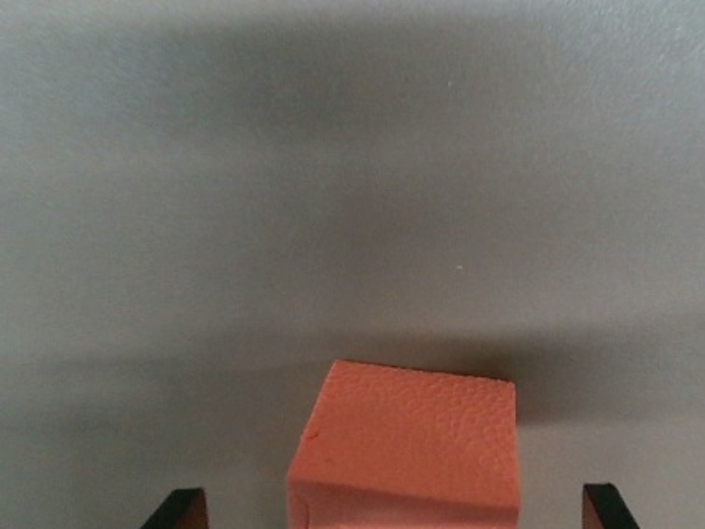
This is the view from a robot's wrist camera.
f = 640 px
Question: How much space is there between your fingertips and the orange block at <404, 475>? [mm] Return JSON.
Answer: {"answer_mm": 13}

